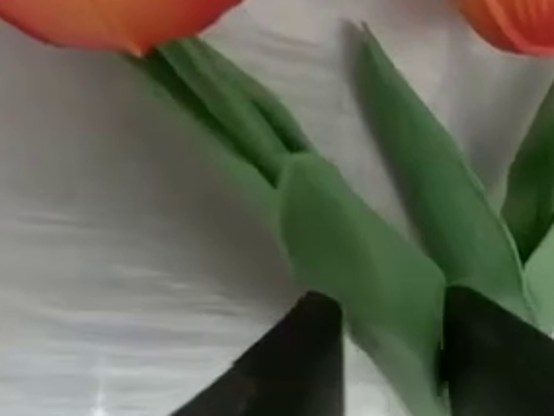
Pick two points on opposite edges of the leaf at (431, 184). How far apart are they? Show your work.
Physical span ≈ 1.2 cm
Endpoints: (405, 200), (467, 164)
Apparent span = √((467 − 405)² + (200 − 164)²) = 72 px
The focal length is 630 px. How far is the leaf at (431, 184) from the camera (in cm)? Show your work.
Depth = focal length × physical span / apparent span = 630 × 1.2 / 72 = 10.5 cm
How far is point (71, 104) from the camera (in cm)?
8.7
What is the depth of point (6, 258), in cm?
8.8
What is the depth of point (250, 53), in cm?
9.3
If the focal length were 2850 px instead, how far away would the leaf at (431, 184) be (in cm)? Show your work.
Depth = focal length × physical span / apparent span = 2850 × 1.2 / 72 = 47.5 cm
